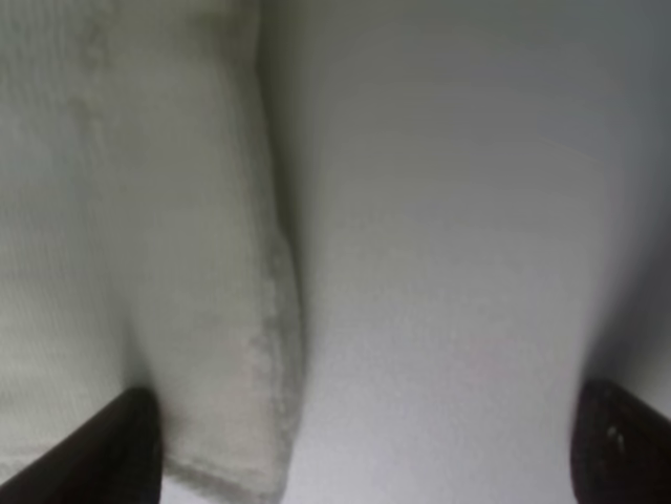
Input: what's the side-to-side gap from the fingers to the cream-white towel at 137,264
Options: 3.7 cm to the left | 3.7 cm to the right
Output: 3.7 cm to the left
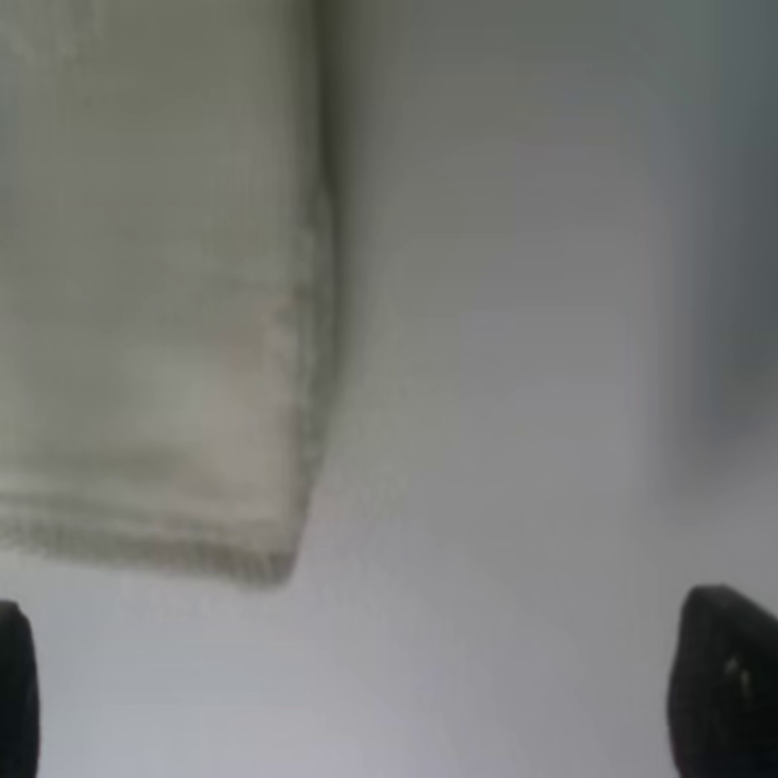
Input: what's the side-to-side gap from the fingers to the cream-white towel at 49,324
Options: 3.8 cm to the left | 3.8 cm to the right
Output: 3.8 cm to the left
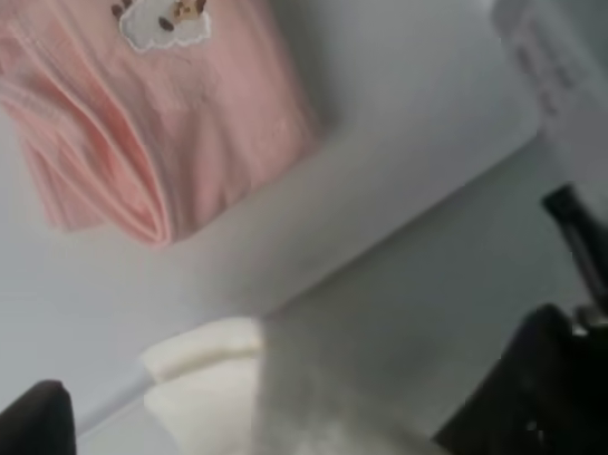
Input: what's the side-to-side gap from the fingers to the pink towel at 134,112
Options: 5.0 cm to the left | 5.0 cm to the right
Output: 5.0 cm to the left
